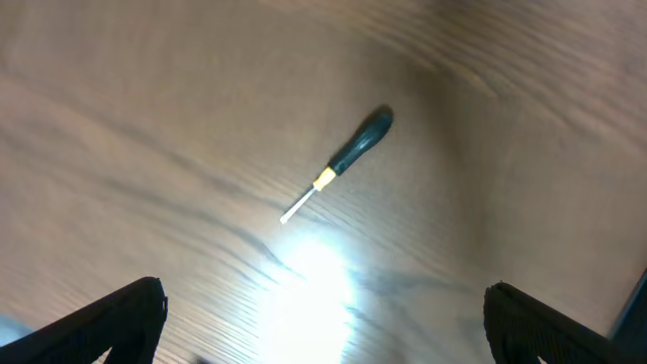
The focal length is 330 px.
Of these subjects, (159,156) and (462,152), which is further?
(159,156)

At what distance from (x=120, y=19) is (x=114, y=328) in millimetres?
400

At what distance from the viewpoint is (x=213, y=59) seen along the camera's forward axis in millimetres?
349

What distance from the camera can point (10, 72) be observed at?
377 mm

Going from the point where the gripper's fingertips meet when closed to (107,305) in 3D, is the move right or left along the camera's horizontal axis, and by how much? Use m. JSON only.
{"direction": "left", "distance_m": 0.048}

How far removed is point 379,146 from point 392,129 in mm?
21

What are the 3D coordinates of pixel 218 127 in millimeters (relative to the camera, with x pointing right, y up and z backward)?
(-114, 58, -350)

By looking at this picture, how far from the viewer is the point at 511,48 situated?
0.32m

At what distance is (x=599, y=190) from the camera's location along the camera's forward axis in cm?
31.0

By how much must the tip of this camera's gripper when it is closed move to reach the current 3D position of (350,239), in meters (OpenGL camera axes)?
(0.026, -0.024, -0.242)

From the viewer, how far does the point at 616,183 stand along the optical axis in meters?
0.31

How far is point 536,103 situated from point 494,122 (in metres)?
0.04

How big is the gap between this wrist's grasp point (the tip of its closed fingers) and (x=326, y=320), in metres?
0.27

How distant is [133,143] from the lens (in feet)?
1.19

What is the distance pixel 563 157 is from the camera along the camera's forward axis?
1.027ft

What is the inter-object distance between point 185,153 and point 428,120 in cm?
25.7

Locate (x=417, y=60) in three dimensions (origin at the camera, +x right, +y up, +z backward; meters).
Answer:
(0.090, 0.122, -0.326)

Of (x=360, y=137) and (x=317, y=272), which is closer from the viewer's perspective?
(x=360, y=137)

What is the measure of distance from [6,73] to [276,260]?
38.1cm

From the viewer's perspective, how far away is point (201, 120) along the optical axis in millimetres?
352

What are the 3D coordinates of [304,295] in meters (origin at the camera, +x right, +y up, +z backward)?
(-0.022, -0.119, -0.344)

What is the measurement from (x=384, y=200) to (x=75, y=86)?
36.8 cm

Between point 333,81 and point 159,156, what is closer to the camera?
point 333,81

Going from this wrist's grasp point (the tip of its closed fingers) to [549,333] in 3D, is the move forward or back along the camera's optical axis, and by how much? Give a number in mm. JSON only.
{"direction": "back", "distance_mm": 26}

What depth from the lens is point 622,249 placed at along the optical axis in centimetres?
30.9
